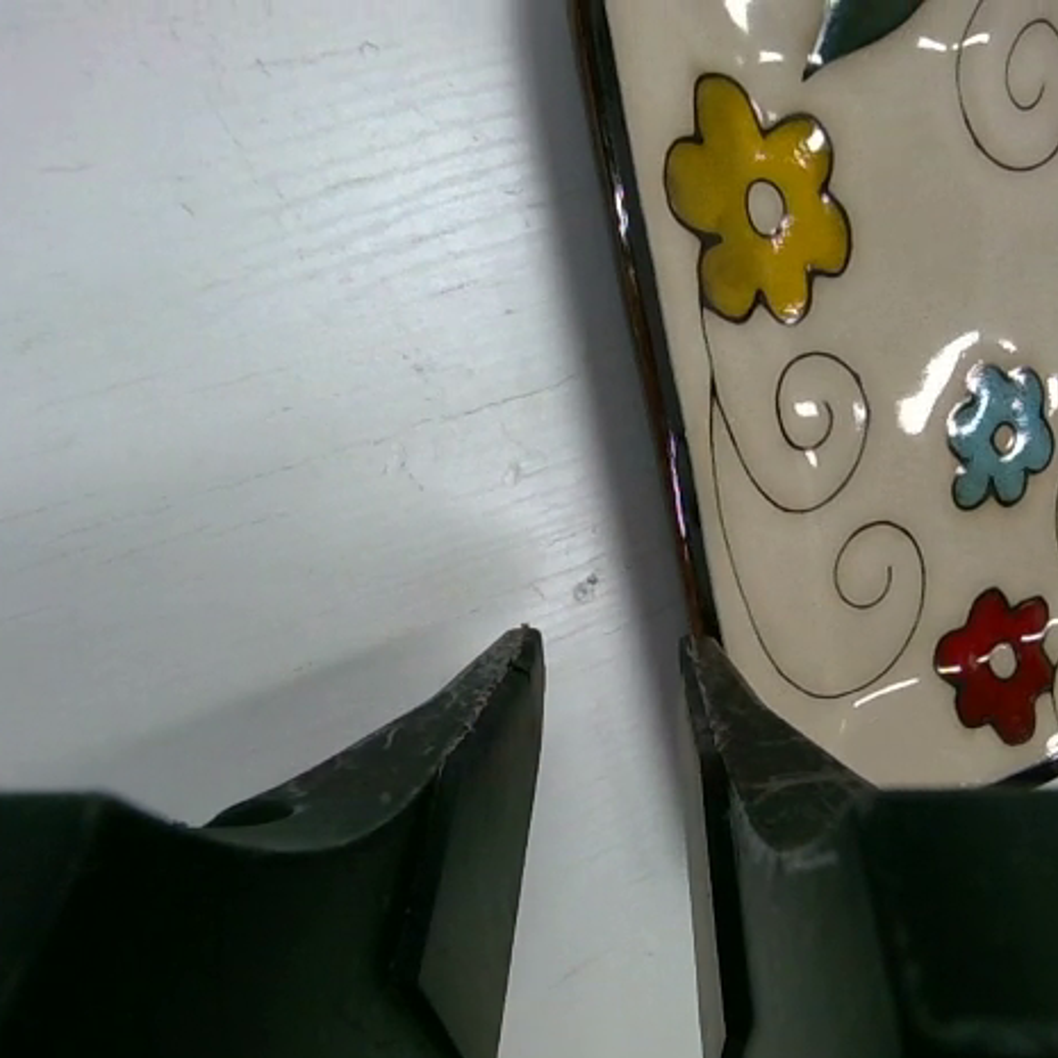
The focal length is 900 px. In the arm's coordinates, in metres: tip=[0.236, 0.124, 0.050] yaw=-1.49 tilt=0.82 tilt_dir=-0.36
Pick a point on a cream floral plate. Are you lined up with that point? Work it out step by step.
Cream floral plate: pixel (979, 267)
Spot straight below the gripper: (534, 607)
Error right in the picture ≈ 0.109 m
Error up in the picture ≈ 0.074 m
Picture right, in the arm's axes = (cos(yaw), sin(yaw)) = (cos(-1.49), sin(-1.49)) = (0.081, -0.997)
Picture up, in the arm's axes = (-sin(yaw), cos(yaw)) = (0.997, 0.081)
Move = error right · picture right + error up · picture up = 0.109 · (0.081, -0.997) + 0.074 · (0.997, 0.081) = (0.083, -0.103) m
New position = tip + move = (0.236, 0.124) + (0.083, -0.103) = (0.319, 0.021) m
Length of the move = √(0.083² + (-0.103)²) = 0.132 m
Lined up (within 0.02 m)? 0.132 ≥ 0.02, so no
